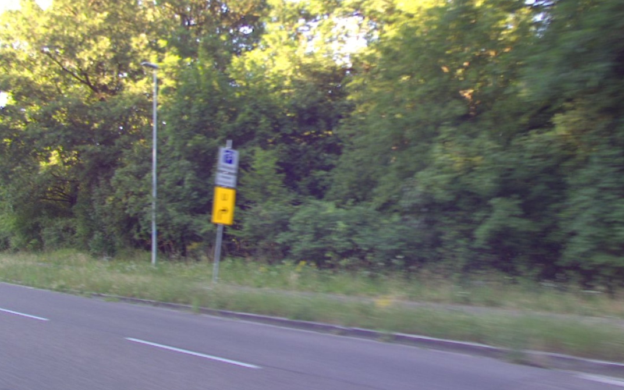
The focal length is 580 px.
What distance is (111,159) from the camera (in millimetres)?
32687

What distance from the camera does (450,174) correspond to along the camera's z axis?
52.3ft

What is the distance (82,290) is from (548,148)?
45.2 ft

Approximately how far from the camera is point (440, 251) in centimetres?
1621

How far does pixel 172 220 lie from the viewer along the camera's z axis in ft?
77.6

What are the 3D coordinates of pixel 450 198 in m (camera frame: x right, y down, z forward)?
(3.59, 0.09, 15.21)

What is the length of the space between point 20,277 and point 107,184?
8883mm

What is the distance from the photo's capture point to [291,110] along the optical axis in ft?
85.6

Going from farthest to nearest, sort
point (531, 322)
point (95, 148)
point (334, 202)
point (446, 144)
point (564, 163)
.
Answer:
1. point (95, 148)
2. point (334, 202)
3. point (446, 144)
4. point (564, 163)
5. point (531, 322)

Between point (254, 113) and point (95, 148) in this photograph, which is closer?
point (254, 113)

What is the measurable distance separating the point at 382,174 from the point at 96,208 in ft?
53.9

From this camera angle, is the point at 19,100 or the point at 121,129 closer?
the point at 19,100

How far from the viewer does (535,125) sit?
1871 centimetres

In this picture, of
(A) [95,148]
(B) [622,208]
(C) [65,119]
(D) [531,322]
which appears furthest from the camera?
(C) [65,119]

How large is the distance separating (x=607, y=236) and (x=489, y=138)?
418cm

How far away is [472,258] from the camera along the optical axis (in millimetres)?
15437

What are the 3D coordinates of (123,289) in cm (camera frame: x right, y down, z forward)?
(-522, 254, 1584)

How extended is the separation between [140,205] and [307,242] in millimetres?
10356

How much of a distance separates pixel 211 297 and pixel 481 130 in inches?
380

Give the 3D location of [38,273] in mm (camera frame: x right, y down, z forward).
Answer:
(-10111, 2837, 21097)

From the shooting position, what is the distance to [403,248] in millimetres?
16205

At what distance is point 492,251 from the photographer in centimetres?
1556

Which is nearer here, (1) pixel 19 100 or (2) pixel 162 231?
(2) pixel 162 231
